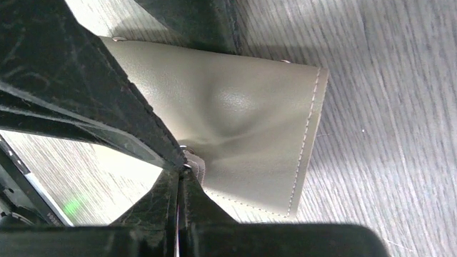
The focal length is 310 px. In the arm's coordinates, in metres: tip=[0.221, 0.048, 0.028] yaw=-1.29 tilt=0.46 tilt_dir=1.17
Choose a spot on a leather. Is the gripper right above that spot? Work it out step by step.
Leather: pixel (235, 103)
Spot straight below the gripper: (195, 144)
Error right in the image ≈ 0.024 m
Error up in the image ≈ 0.041 m
Image right, in the arm's axes = (cos(yaw), sin(yaw)) = (cos(-1.29), sin(-1.29)) = (0.277, -0.961)
Image up, in the arm's axes = (-sin(yaw), cos(yaw)) = (0.961, 0.277)
Move = error right * image right + error up * image up = 0.024 * (0.277, -0.961) + 0.041 * (0.961, 0.277) = (0.046, -0.012) m
Goal = tip + move = (0.221, 0.048) + (0.046, -0.012) = (0.267, 0.036) m
Length of the move = sqrt(0.046^2 + (-0.012)^2) = 0.048 m
Lined up (within 0.02 m)? 0.048 >= 0.02, so no
